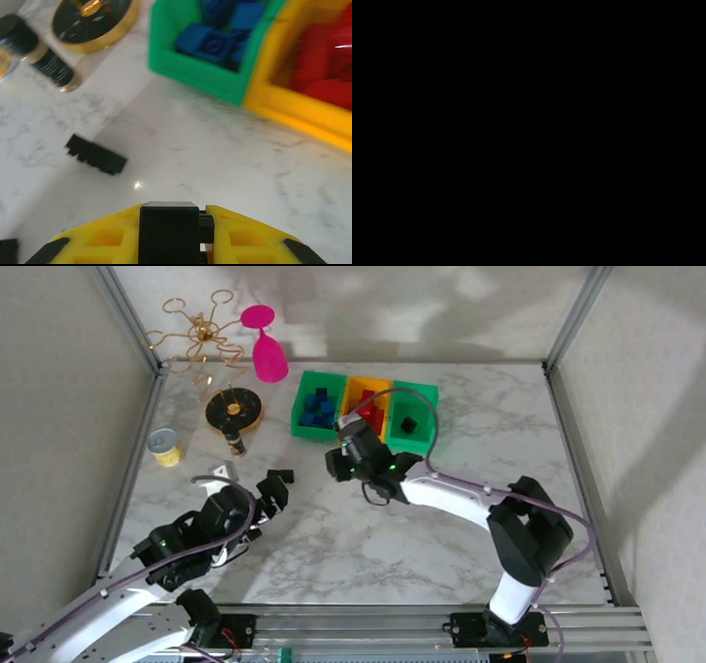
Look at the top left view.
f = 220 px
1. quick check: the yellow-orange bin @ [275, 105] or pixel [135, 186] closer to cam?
yellow-orange bin @ [275, 105]
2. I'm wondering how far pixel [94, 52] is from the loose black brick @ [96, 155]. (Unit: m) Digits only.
0.190
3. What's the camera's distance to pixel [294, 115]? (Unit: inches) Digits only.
7.2
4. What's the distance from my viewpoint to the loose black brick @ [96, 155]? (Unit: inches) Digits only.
9.0
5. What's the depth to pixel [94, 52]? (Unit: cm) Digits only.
33.6
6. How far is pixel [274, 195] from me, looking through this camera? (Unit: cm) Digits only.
19.8
